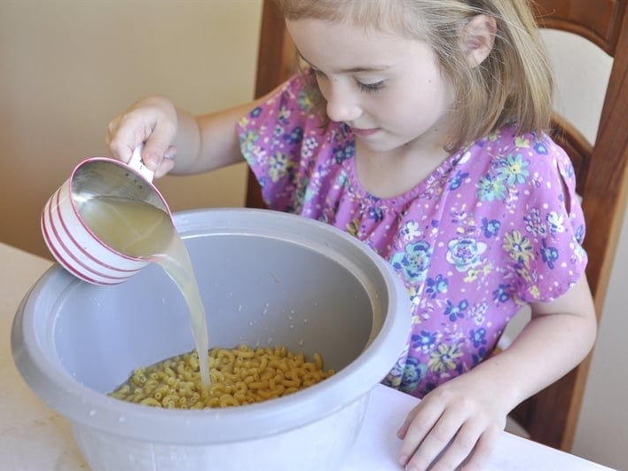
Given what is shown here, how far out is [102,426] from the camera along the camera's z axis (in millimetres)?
522

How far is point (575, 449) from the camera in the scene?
55.5 inches

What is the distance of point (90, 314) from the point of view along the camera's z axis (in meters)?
0.74

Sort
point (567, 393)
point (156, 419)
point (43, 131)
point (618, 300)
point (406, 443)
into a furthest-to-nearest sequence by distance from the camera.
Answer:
1. point (43, 131)
2. point (618, 300)
3. point (567, 393)
4. point (406, 443)
5. point (156, 419)

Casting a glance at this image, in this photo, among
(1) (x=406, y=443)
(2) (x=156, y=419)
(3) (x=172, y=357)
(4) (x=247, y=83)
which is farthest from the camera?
(4) (x=247, y=83)

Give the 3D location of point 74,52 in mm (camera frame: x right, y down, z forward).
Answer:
(-538, -411, 1775)

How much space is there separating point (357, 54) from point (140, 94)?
1.07 m

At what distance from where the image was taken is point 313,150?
104 centimetres

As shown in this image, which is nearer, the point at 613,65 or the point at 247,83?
the point at 613,65

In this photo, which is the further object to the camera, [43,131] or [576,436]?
[43,131]

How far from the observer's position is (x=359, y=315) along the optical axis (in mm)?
739

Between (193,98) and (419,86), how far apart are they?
930 mm

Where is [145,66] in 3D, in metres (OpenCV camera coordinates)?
(-0.36, -0.36, 1.70)

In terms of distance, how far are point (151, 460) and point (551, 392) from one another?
0.64m

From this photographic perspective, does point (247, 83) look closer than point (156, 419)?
No

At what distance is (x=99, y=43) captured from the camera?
1.73 m

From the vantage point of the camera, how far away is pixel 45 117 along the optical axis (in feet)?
6.19

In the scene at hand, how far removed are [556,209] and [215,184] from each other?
1.04 m

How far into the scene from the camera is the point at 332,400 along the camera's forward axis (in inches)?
21.4

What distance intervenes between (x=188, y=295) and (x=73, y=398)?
0.25 meters

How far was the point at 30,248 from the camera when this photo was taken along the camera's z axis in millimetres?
2060

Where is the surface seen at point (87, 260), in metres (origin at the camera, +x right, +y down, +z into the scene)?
(-0.20, 0.02, 0.69)

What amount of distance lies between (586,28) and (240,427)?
66 centimetres
